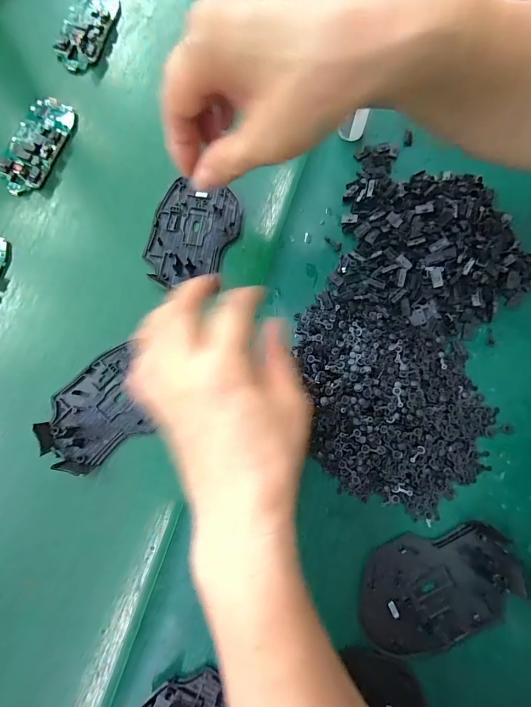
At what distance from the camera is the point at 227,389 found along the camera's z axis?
15.7 centimetres

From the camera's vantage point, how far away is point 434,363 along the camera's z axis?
25.3 cm

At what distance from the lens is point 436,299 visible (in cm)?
25.6

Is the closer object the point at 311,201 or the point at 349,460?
the point at 349,460

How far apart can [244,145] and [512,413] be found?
0.271m

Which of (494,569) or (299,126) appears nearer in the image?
(299,126)

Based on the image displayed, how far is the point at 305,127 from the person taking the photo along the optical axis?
0.154 metres

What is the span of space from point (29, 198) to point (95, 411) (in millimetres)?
209

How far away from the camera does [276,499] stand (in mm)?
152

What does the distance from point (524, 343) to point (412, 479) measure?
150mm

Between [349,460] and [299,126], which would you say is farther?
[349,460]

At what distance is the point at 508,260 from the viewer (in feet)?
0.859

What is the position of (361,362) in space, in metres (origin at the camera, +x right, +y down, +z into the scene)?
(0.071, 0.006, 0.240)

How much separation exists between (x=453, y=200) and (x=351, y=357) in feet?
0.515

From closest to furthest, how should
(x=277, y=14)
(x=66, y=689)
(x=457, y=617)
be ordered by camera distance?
(x=277, y=14) < (x=457, y=617) < (x=66, y=689)

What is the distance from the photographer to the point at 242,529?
147mm

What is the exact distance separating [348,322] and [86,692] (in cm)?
32.2

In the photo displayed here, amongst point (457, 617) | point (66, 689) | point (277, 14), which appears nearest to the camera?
point (277, 14)

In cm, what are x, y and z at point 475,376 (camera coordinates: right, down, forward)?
(17.1, 1.9, 26.1)

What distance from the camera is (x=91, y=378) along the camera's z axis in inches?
10.87

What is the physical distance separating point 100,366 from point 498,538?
1.089 feet

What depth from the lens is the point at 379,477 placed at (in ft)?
0.798

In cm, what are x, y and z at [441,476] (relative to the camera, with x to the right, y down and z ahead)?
(13.3, 9.3, 24.3)
